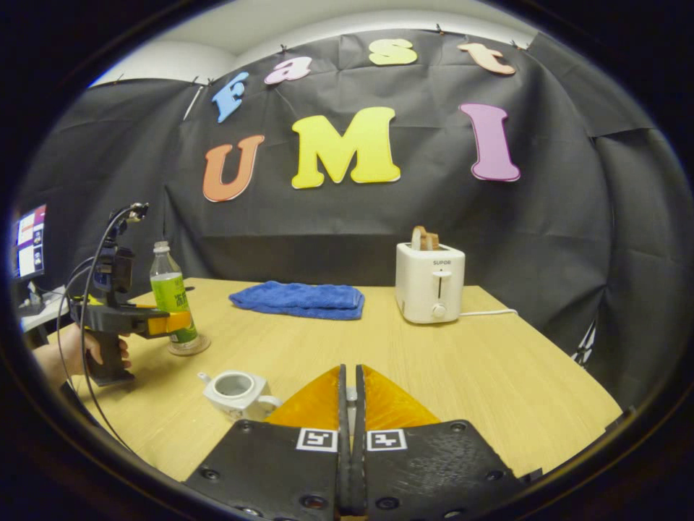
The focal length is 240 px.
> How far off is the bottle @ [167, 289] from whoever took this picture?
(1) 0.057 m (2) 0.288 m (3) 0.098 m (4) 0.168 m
(2)
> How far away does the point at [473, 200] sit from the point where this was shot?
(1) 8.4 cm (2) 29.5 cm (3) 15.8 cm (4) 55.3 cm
(4)
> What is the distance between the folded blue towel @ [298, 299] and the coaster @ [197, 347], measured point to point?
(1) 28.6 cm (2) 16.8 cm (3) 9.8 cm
(1)
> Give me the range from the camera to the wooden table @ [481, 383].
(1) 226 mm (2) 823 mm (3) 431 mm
(1)
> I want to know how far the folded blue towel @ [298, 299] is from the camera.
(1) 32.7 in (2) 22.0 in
(2)
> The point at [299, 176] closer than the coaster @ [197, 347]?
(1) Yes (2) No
(2)
